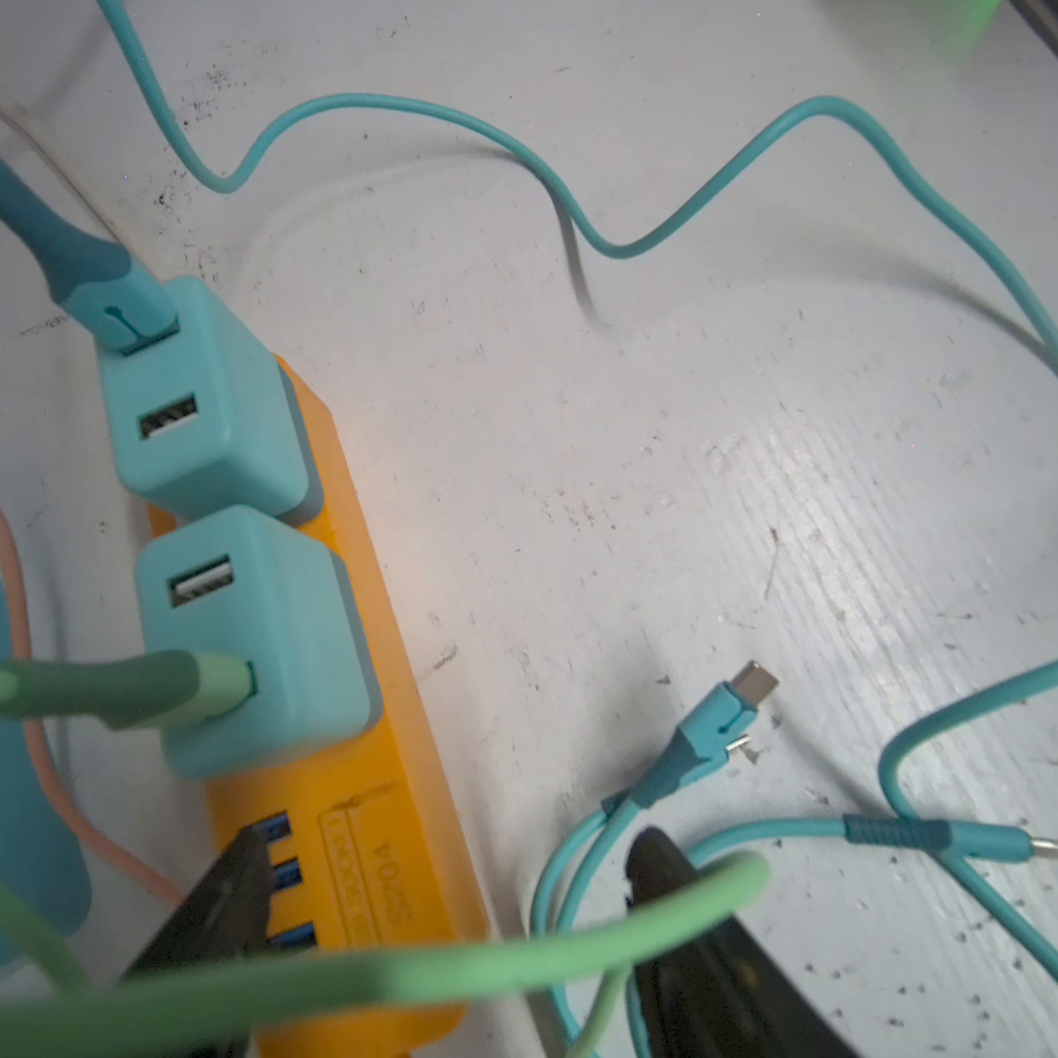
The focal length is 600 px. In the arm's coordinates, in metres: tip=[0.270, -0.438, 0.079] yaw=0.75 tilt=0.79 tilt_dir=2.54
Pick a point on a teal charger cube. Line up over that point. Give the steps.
Teal charger cube: at (264, 604)
Spot straight below the gripper: (446, 853)
Gap right in the image ≈ -0.029 m
Gap up in the image ≈ 0.036 m
Image right, in the arm's axes = (cos(yaw), sin(yaw)) = (cos(0.75), sin(0.75)) = (0.732, 0.682)
Image up, in the arm's axes = (-sin(yaw), cos(yaw)) = (-0.682, 0.732)
Move = gap right × image right + gap up × image up = -0.029 × (0.732, 0.682) + 0.036 × (-0.682, 0.732) = (-0.046, 0.007) m
Target = tip + move = (0.270, -0.438) + (-0.046, 0.007) = (0.224, -0.431) m
Distance to move = √((-0.046)² + 0.007²) = 0.047 m
Lined up before the move (within 0.02 m)? 0.047 ≥ 0.02, so no
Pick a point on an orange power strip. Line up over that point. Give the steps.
Orange power strip: at (390, 824)
Spot straight below the gripper: (446, 853)
Gap right in the image ≈ -0.020 m
Gap up in the image ≈ -0.001 m
Image right, in the arm's axes = (cos(yaw), sin(yaw)) = (cos(0.75), sin(0.75)) = (0.732, 0.682)
Image up, in the arm's axes = (-sin(yaw), cos(yaw)) = (-0.682, 0.732)
Move = gap right × image right + gap up × image up = -0.020 × (0.732, 0.682) + (-0.001) × (-0.682, 0.732) = (-0.014, -0.014) m
Target = tip + move = (0.270, -0.438) + (-0.014, -0.014) = (0.256, -0.452) m
Distance to move = √((-0.014)² + (-0.014)²) = 0.01980 m
Lined up before the move (within 0.02 m)? 0.01980 < 0.02, so yes
